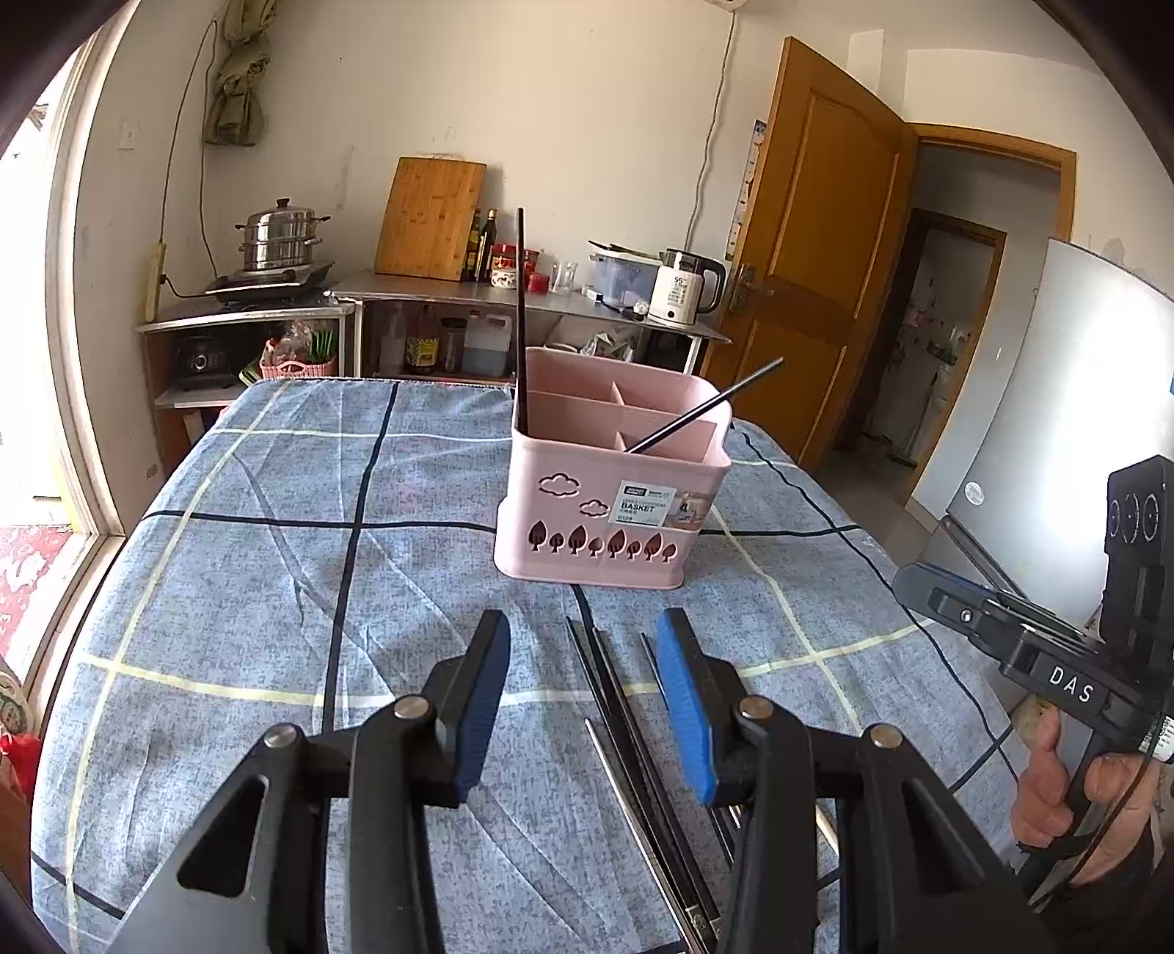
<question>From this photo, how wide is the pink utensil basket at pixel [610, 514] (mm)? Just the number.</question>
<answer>136</answer>
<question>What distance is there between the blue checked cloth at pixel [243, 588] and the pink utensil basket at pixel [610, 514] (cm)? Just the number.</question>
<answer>25.6</answer>
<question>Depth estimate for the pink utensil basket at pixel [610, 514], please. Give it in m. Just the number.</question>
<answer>0.296</answer>
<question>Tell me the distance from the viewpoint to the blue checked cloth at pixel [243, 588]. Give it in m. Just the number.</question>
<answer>0.236</answer>
